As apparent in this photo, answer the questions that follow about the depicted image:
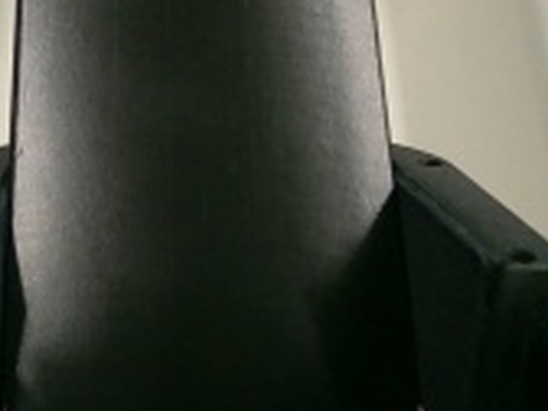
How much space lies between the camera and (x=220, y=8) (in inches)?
3.51

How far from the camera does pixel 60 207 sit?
0.266 feet

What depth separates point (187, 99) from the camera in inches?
3.38

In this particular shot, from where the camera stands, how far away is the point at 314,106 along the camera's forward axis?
89 mm

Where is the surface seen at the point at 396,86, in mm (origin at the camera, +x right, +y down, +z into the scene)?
(46, -47, 287)

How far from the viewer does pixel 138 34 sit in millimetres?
86

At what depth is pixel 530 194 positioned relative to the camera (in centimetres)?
23.4

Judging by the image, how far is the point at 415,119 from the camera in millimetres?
278

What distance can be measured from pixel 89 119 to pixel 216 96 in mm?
16

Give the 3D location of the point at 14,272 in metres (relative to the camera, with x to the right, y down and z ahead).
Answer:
(-0.030, 0.008, 0.079)

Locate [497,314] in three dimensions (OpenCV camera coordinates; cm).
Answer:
(2.0, 1.0, 7.2)

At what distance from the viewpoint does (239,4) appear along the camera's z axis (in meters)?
0.090

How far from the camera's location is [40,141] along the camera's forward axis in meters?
0.081
